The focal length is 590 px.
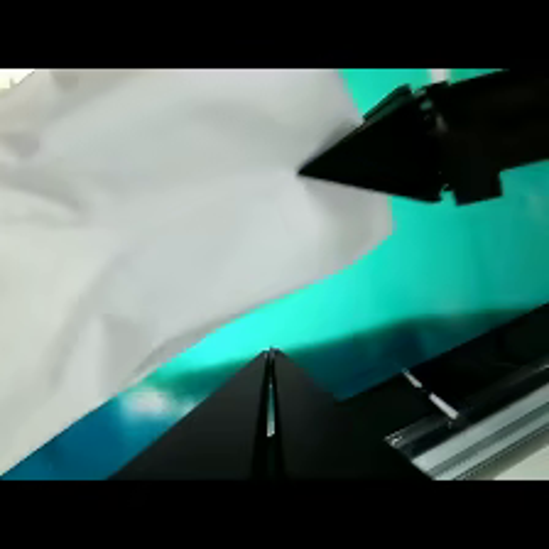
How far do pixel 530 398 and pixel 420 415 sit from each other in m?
0.109

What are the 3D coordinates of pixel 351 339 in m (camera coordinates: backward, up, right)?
(-0.430, -0.041, 0.070)

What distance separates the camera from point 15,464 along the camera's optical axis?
350mm

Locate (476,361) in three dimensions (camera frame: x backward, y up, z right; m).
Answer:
(-0.472, -0.062, 0.177)

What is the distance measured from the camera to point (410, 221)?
0.445m

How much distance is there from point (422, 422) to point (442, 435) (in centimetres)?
2.1

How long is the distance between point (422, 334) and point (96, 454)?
9.91 inches

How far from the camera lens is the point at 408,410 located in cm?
45.0

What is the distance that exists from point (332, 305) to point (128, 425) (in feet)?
0.533

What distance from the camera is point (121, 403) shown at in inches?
14.71

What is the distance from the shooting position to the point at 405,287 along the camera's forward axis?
44.5 centimetres

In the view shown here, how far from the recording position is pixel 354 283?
1.409 ft

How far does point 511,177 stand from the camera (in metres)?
0.477

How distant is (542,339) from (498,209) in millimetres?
118

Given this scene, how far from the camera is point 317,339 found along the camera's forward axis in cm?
42.0

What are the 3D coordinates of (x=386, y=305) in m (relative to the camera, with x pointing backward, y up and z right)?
(-0.440, -0.016, 0.097)

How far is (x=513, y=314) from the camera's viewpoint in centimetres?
48.4

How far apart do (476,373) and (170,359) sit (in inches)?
9.84
